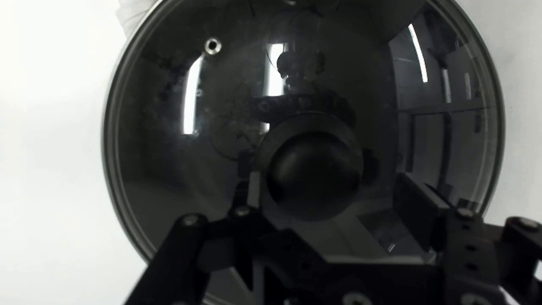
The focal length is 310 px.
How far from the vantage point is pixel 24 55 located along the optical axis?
0.295m

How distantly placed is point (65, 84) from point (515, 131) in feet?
1.437

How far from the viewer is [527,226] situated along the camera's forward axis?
0.368ft

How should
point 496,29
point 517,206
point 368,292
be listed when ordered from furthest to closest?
point 517,206, point 496,29, point 368,292

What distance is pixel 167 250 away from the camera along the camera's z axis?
3.84 inches

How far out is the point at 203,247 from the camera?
10.4 cm

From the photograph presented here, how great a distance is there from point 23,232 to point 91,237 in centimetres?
7.5

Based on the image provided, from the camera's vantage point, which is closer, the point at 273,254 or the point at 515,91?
the point at 273,254

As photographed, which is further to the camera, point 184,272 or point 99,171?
point 99,171

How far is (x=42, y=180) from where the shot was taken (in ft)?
1.065

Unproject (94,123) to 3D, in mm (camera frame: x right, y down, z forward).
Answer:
(-176, -30, 309)

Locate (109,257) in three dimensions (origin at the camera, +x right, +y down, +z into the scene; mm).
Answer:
(-180, 115, 343)

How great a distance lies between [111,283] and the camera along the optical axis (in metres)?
0.350

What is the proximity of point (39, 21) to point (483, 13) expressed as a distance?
0.403 meters

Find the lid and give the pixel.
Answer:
(190,161)

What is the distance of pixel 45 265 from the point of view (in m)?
0.347

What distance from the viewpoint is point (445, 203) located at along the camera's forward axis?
12.9 cm

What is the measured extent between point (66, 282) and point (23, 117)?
0.612 ft
